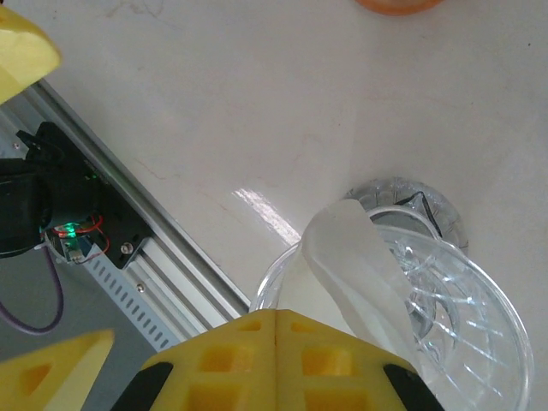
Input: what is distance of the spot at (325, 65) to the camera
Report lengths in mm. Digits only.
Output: 286
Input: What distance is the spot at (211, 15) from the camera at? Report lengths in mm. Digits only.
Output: 316
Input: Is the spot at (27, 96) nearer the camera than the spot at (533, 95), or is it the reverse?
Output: spot at (533, 95)
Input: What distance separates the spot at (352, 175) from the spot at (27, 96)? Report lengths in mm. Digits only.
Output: 416
